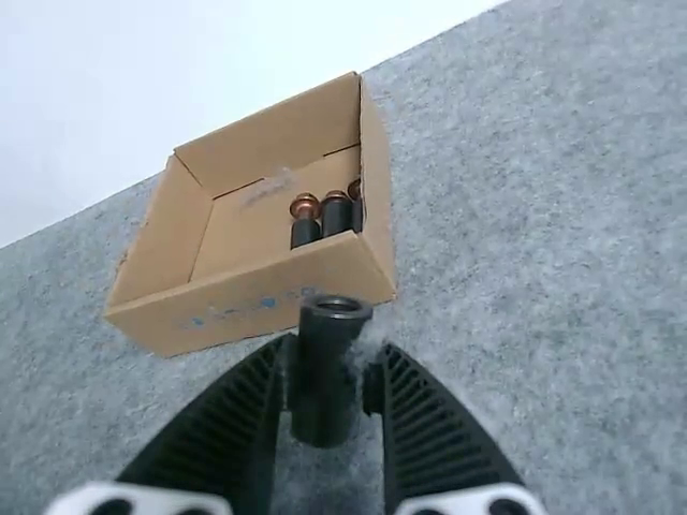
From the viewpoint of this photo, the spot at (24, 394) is 33.4 centimetres away.
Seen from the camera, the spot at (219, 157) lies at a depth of 35.6 centimetres.
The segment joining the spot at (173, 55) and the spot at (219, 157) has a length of 11.2 centimetres.
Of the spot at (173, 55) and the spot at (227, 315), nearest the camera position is the spot at (227, 315).
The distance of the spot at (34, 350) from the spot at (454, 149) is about 33.9 centimetres.
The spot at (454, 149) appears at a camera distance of 28.9 centimetres.
